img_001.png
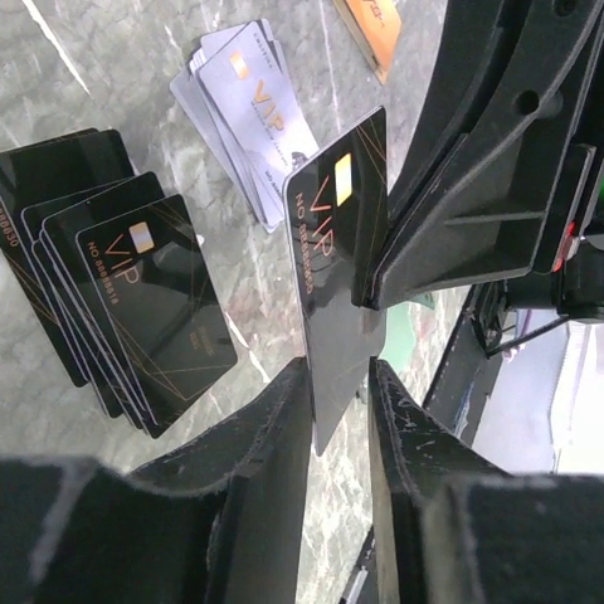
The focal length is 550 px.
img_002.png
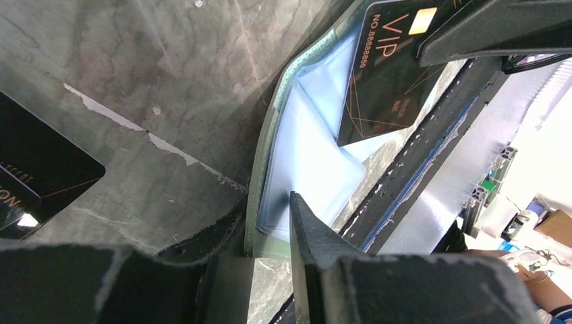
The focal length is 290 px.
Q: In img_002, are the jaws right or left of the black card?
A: Left
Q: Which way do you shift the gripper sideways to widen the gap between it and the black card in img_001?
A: Right
